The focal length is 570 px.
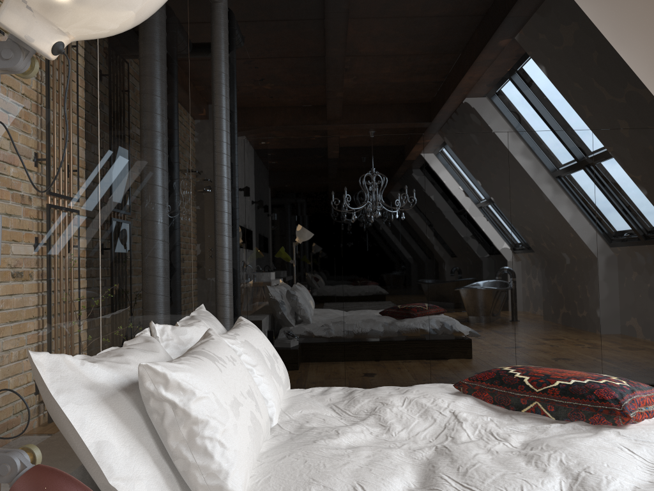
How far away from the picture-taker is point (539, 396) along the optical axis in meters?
2.21

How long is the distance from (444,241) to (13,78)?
3.39m

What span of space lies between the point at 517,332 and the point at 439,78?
6.80 feet

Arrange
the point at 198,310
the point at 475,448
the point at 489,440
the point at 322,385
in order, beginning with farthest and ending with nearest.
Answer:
the point at 322,385
the point at 198,310
the point at 489,440
the point at 475,448

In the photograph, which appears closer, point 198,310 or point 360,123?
point 198,310

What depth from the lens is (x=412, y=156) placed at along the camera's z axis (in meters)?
4.44

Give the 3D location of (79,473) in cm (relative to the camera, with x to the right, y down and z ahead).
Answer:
(-63, 58, 144)

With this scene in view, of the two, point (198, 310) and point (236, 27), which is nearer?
point (198, 310)

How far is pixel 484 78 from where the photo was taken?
445cm

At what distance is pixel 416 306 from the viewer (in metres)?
4.39

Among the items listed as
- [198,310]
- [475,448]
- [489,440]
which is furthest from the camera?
[198,310]

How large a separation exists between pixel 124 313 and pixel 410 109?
9.55 ft

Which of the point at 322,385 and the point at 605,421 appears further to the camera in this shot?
the point at 322,385

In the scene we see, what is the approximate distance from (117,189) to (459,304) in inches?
114

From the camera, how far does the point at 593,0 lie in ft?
14.1

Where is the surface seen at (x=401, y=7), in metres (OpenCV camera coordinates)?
(0.59, -1.88, 4.48)

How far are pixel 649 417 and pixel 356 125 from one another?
2.99 metres

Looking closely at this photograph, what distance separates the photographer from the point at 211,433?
1.35 metres

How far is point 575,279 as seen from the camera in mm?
4394

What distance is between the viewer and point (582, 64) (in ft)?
14.6

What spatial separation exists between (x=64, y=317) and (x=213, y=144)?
8.54 feet

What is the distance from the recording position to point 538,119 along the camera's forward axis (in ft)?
14.6

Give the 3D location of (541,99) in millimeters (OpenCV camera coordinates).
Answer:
(1682, -1146, 4447)
